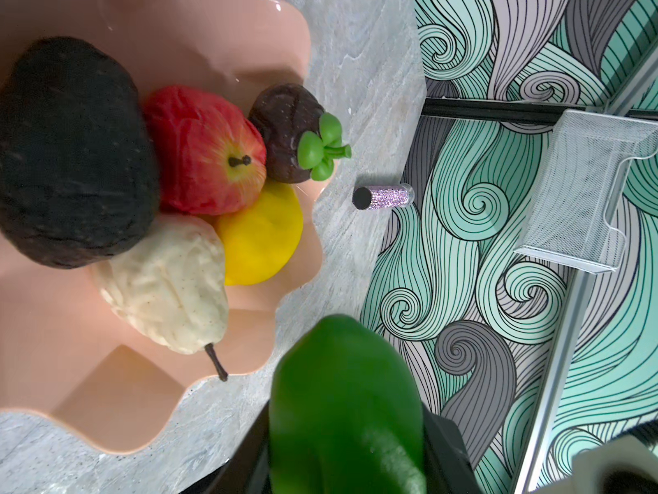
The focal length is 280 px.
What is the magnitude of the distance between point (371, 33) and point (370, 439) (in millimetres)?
458

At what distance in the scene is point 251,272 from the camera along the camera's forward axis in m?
0.20

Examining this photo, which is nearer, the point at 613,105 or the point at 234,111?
the point at 234,111

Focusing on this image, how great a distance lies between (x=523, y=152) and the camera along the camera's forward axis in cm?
63.6

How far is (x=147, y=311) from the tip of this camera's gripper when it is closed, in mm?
108

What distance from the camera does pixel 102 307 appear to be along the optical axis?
0.16 m

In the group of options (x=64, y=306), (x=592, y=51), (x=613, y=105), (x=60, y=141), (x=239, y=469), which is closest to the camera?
(x=239, y=469)

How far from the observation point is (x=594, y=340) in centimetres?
52.5

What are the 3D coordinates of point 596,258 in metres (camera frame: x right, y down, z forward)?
(0.504, 0.021, 0.495)

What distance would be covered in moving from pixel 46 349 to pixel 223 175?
0.11 meters

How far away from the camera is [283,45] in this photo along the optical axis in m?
0.19

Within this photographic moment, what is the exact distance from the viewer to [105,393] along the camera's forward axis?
151mm

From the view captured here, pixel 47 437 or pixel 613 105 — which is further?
pixel 613 105

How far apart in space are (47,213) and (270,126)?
11.6cm

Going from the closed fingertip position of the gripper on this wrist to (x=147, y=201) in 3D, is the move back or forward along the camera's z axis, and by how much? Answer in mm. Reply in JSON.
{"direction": "forward", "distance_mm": 29}

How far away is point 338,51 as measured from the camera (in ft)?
1.10

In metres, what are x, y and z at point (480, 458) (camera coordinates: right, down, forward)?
(0.328, 0.426, 0.570)

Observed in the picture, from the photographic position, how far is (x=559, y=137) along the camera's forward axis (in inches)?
20.92

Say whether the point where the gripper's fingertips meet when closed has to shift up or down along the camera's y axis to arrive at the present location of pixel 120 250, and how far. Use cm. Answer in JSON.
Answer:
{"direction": "up", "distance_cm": 5.2}

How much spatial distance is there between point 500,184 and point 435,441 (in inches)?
28.09

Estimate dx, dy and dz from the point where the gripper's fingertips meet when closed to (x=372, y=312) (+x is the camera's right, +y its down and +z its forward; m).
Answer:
(0.111, 0.108, 0.623)

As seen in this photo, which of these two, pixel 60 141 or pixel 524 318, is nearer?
pixel 60 141

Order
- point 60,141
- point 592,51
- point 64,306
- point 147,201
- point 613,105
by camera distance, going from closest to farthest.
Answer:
1. point 60,141
2. point 147,201
3. point 64,306
4. point 592,51
5. point 613,105

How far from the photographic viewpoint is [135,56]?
5.94 inches

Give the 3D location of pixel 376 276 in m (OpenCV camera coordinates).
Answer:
(0.128, 0.075, 0.727)

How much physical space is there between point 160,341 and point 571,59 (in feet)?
2.45

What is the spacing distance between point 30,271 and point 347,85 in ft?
1.16
